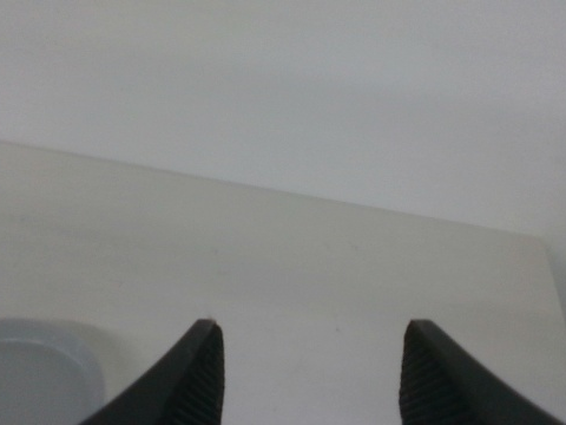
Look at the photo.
please estimate depth for the surface at 225,278
Measure in centimetres. Leave out the unit. -> 56.0
how far away is the grey bowl at 6,368 from the camera in this shot
Measure in centimetres. Leave out the unit. -> 45.1
How much is the distance from the surface at 393,220 to the surface at 464,398, in centimetres? Leave out the unit. -> 59.3
camera to the surface at 294,84 distance pls
Measure in centimetres. Leave out the unit. -> 60.6
How far into the scene is the surface at 393,220, counting from the camera, in centimetres? Leave out the unit. -> 66.8
Compare the surface at 234,69 with the surface at 464,398: which one is closer to the camera? -> surface at 464,398
What's the depth of the surface at 181,376 in this frame, in centimetres? Leave out the unit. -> 8.8
Camera-to-surface at 392,398 range, in centimetres? Leave out the unit. -> 46.0
